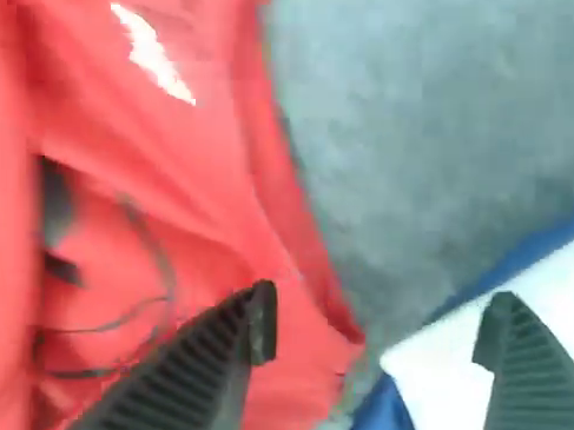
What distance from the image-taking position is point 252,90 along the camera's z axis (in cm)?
17.7

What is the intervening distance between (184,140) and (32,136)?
4.9 centimetres

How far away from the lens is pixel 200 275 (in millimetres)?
194

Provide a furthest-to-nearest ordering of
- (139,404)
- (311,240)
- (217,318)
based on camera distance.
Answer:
(311,240) → (217,318) → (139,404)

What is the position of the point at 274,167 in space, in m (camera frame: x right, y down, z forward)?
(-0.004, -0.016, 0.185)

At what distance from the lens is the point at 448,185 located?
19.7cm

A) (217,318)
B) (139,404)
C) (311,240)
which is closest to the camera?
(139,404)

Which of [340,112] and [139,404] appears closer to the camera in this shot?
[139,404]

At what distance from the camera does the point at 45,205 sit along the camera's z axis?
18.6cm

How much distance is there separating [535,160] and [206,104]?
12.1cm

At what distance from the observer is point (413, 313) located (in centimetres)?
21.2

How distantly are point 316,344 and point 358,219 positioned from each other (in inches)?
1.92

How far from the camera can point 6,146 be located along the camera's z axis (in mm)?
176

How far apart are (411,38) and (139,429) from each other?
148 mm

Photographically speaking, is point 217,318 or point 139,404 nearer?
point 139,404

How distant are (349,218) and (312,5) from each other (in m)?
0.075

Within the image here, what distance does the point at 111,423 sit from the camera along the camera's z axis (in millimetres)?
84

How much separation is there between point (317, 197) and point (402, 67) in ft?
0.177

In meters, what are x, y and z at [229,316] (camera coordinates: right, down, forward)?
(-0.013, 0.022, 0.118)

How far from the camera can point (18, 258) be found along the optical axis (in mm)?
188

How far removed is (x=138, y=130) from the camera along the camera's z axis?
17.8 cm

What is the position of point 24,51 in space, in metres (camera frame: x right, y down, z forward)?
(-0.083, -0.052, 0.171)
